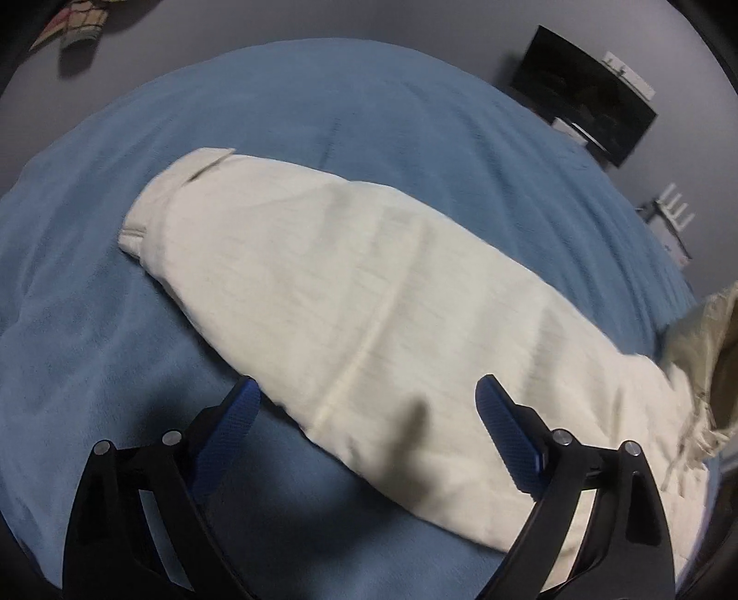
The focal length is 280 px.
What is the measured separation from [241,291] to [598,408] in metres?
0.259

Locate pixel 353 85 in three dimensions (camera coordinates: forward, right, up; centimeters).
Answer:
(33.3, -2.2, 31.9)

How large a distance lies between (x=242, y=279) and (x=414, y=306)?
9.8 cm

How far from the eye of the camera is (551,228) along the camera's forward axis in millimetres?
281

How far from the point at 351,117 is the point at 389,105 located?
0.285ft

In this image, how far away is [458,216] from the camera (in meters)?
0.243

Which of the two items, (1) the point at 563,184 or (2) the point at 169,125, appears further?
(1) the point at 563,184

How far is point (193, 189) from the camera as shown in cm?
16.6

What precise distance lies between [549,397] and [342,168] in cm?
24.6

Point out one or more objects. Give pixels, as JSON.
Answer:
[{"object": "dark screen", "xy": [585, 93]}, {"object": "blue blanket", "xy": [115, 368]}]

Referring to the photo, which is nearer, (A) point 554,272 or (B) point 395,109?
(A) point 554,272

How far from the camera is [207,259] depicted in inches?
5.69

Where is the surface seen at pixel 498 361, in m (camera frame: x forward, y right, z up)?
(0.157, 0.080, -0.038)

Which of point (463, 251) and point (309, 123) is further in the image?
point (309, 123)

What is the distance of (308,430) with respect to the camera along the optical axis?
0.127 meters

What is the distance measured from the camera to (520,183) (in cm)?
30.7

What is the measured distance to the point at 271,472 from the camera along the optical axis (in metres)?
0.120

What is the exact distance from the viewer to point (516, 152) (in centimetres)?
35.7
